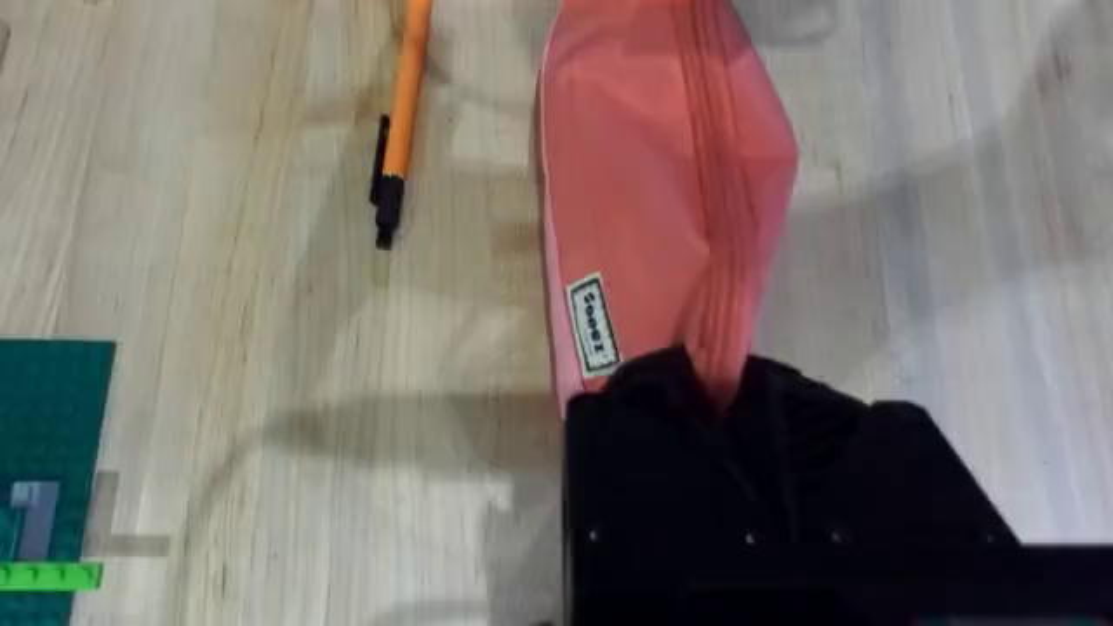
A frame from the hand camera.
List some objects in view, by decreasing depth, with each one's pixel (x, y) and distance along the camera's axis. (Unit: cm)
orange pen: [395, 134], 28.6 cm
green lego baseplate: [53, 393], 25.6 cm
lime green lego brick: [84, 578], 19.4 cm

